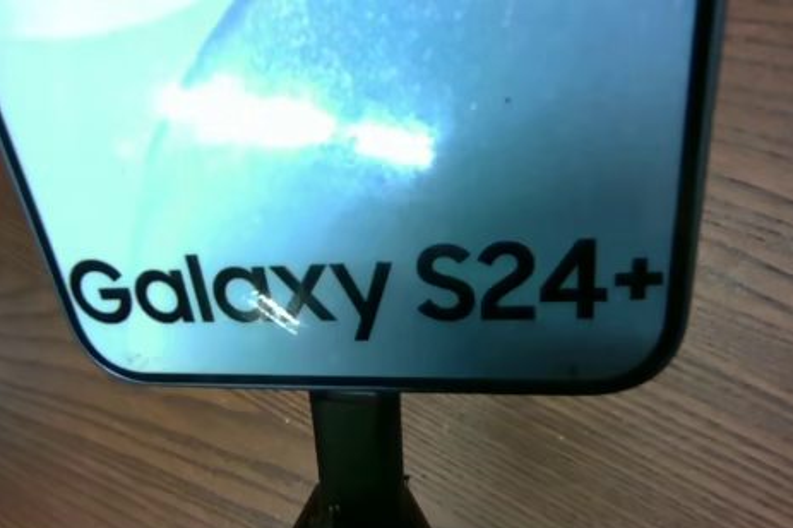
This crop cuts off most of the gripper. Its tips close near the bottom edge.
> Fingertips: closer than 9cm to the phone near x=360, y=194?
Yes.
